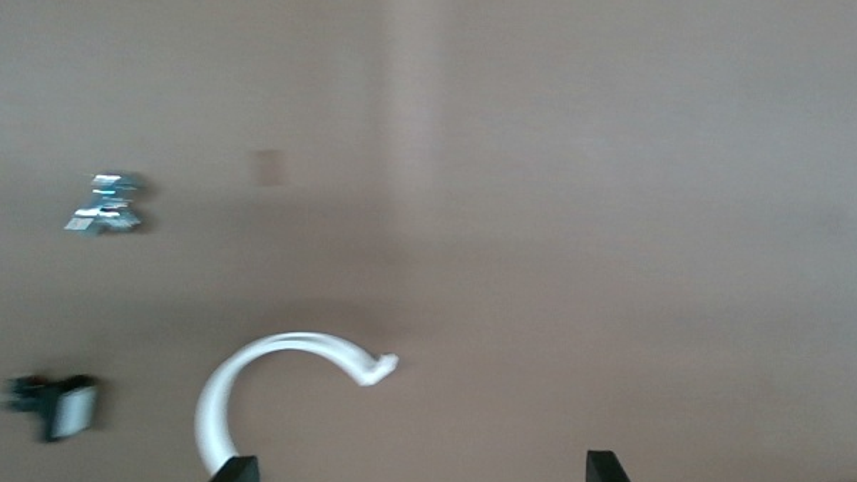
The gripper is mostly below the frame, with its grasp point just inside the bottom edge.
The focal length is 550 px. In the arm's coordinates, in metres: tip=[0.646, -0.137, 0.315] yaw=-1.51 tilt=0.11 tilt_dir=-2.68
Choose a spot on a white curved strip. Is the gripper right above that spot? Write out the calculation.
White curved strip: at (365, 370)
Going straight down, the gripper lands at: (432, 258)
Gap right in the picture ≈ -0.061 m
Gap up in the picture ≈ -0.093 m
Picture right, in the arm's axes = (cos(yaw), sin(yaw)) = (cos(-1.51), sin(-1.51)) = (0.061, -0.998)
Picture up, in the arm's axes = (-sin(yaw), cos(yaw)) = (0.998, 0.061)
Move = gap right × picture right + gap up × picture up = -0.061 × (0.061, -0.998) + (-0.093) × (0.998, 0.061) = (-0.097, 0.055) m
Target = tip + move = (0.646, -0.137) + (-0.097, 0.055) = (0.549, -0.082) m
Length of the move = √((-0.097)² + 0.055²) = 0.112 m
Lined up (within 0.02 m)? 0.112 ≥ 0.02, so no
